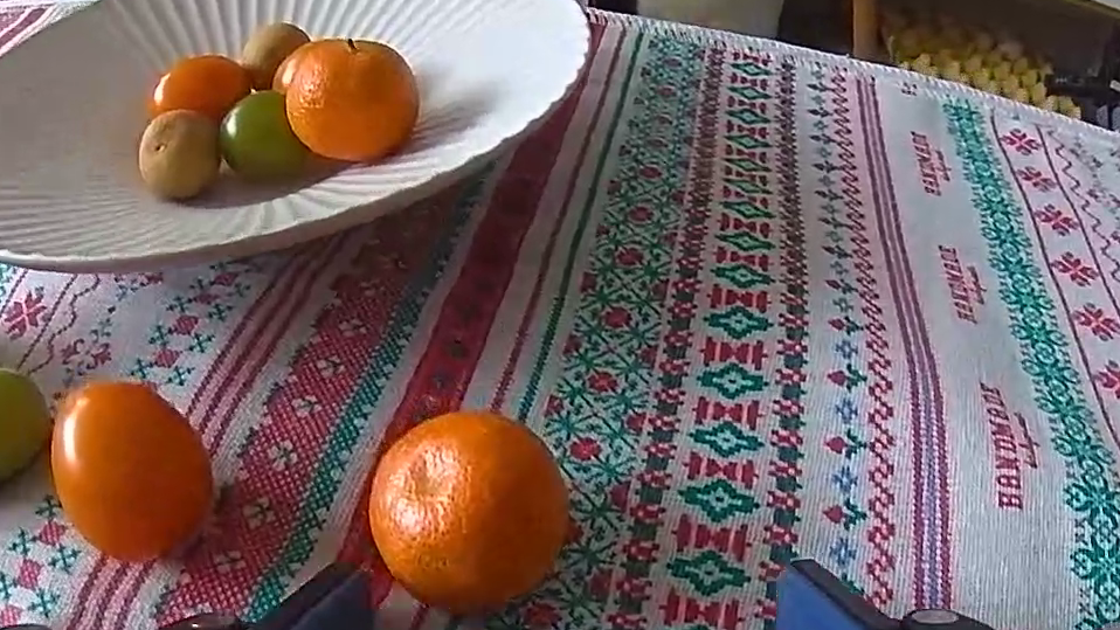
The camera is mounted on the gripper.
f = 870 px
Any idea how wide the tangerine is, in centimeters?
Something like 3.6 centimeters.

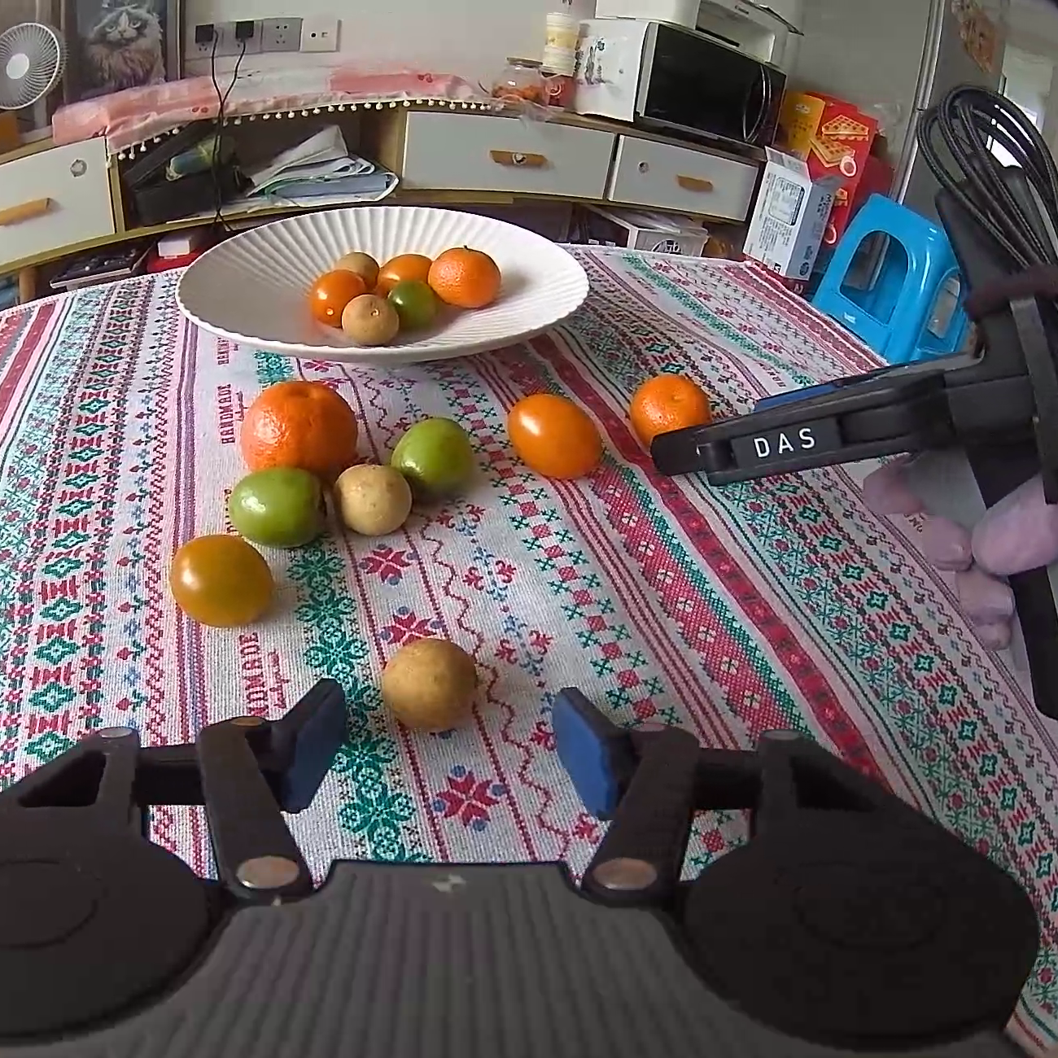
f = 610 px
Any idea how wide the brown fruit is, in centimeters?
Something like 2.4 centimeters.

